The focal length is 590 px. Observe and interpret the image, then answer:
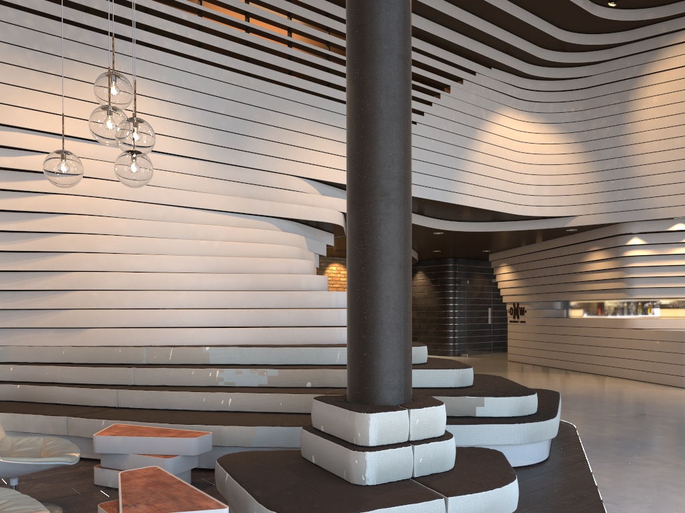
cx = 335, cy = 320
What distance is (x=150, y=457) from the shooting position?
13.1ft

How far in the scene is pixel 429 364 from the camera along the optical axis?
548 centimetres

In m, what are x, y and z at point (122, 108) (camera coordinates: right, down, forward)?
(-0.97, -0.96, 2.67)

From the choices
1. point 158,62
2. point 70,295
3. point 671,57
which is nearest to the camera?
point 70,295

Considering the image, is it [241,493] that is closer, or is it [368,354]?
[241,493]

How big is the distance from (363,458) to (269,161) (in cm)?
482

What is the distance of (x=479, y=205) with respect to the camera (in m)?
9.43

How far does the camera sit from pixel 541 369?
1251 centimetres

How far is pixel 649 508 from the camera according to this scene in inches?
143

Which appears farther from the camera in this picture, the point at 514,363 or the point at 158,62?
the point at 514,363

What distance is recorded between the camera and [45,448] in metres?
3.73

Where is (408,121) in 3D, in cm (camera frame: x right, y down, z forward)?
(41, -111, 330)

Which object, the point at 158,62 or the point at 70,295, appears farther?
the point at 158,62

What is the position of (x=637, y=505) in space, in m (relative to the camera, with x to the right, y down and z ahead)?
(1.89, 1.16, 3.70)

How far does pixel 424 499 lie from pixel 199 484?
2.04 metres

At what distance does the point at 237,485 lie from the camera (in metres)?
3.02

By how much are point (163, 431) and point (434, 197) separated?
5.87 meters

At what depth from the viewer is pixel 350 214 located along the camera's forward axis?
10.9 feet

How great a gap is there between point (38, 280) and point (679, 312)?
10.1 metres

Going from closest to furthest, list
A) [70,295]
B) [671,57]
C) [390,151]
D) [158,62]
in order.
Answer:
1. [390,151]
2. [70,295]
3. [158,62]
4. [671,57]

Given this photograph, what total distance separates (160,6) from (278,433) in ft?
15.1

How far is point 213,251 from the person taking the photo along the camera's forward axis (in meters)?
6.19

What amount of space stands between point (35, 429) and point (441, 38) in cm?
745
